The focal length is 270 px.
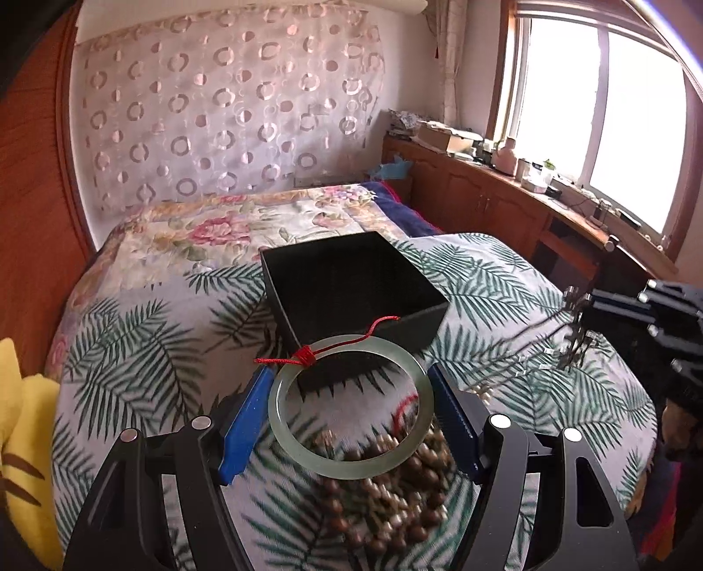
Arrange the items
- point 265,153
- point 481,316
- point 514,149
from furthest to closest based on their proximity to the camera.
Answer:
point 265,153, point 514,149, point 481,316

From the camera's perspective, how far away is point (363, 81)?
155.0 centimetres

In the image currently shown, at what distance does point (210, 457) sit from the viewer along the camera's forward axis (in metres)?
0.060

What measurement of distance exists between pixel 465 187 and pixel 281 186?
1.328 meters

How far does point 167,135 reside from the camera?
1257mm

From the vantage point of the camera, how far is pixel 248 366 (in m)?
0.212

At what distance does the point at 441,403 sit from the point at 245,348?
0.184 metres

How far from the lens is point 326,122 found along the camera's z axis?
1691mm

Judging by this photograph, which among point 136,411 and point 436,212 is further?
point 436,212

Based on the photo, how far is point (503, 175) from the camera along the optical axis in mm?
1286

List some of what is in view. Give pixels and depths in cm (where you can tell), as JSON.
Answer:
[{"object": "floral quilt", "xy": [229, 224], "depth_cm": 100.0}, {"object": "open black box", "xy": [352, 281], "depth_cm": 29.7}, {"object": "red cord", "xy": [305, 356]}, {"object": "pale green jade bangle", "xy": [352, 406]}, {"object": "wooden cabinet", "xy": [483, 193], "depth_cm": 129.7}, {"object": "yellow cloth", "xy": [27, 439]}]

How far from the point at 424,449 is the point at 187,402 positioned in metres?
0.183

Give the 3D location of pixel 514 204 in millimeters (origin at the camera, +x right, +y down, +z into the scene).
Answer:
(835, -480, 1137)

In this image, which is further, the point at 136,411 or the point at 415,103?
the point at 415,103

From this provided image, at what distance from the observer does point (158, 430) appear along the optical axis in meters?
0.153

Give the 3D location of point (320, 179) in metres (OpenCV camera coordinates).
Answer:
(-0.237, -0.937, 1.976)

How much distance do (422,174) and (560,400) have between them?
1.807m

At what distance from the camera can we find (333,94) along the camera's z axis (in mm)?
1557
